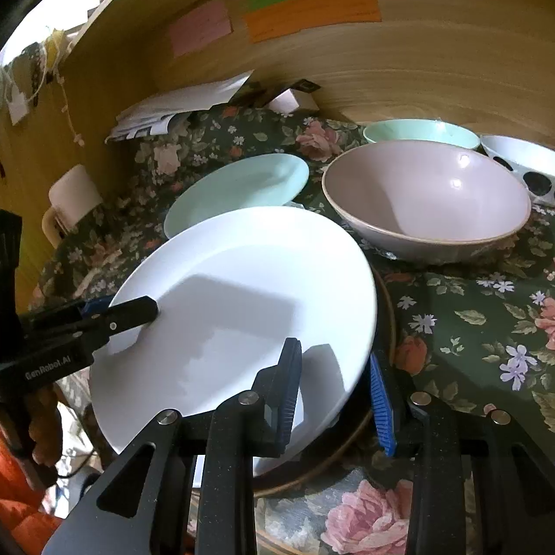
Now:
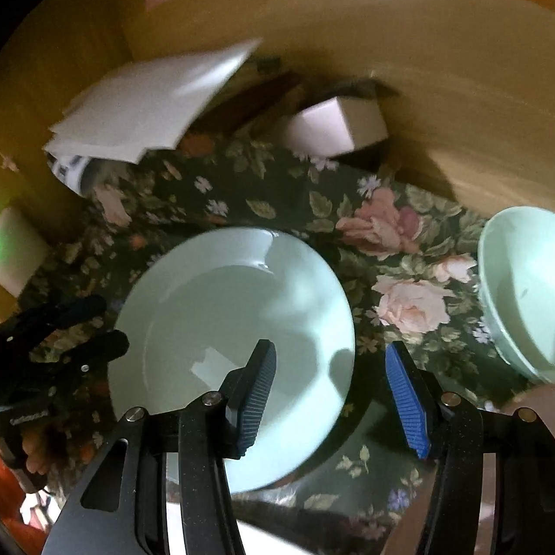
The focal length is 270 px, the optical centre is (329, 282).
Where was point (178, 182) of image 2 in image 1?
[219, 130]
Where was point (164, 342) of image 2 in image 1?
[204, 209]
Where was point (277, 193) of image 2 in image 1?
[267, 128]
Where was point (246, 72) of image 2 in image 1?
[245, 87]
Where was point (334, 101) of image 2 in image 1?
[289, 90]
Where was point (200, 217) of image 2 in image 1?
[227, 151]
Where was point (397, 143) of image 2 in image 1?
[323, 111]
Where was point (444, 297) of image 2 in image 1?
hidden
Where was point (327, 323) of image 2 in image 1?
[295, 172]
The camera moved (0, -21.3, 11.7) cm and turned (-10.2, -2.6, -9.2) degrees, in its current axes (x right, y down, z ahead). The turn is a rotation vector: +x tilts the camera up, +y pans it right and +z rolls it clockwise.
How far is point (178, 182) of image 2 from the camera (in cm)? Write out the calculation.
Match in image 1: (219, 130)
Lens distortion: too large to triangulate
Estimated depth ≈ 14.9 cm
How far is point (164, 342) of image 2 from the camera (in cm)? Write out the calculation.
Match in image 1: (204, 209)
Lens distortion: too large to triangulate
Estimated depth ≈ 17.2 cm
